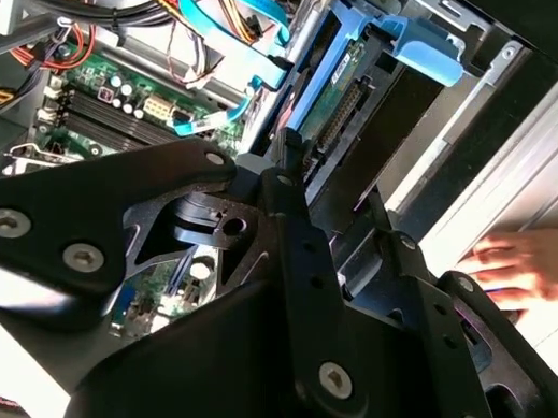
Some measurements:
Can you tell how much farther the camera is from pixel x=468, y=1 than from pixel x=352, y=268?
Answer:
3.1 centimeters more distance.
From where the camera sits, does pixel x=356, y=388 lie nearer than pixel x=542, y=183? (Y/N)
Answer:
Y
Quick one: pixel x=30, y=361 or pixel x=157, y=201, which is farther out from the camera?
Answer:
Pixel x=157, y=201.
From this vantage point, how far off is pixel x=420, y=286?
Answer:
Depth: 9.8 centimeters.
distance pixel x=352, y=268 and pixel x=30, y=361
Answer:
Best guess: 9.0 centimeters.
